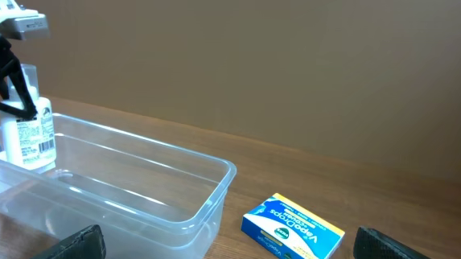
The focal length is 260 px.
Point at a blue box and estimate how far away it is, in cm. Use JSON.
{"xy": [295, 234], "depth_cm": 33.0}
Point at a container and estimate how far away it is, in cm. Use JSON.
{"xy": [136, 185], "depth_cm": 39.7}
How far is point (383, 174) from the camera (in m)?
0.558
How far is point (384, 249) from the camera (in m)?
0.078
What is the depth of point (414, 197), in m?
0.493
